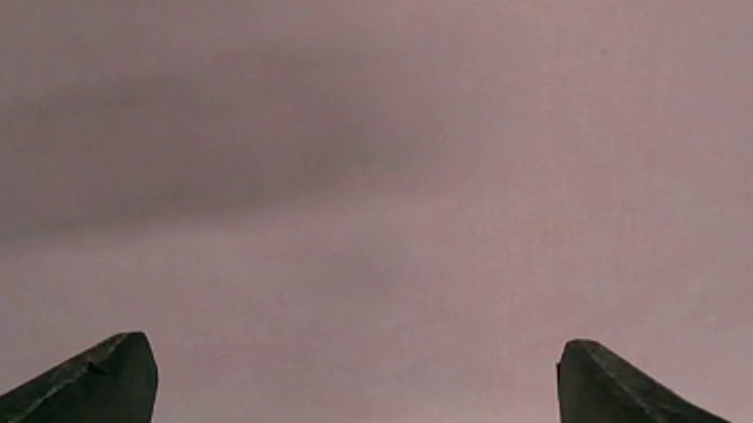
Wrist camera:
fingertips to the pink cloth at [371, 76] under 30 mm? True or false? false
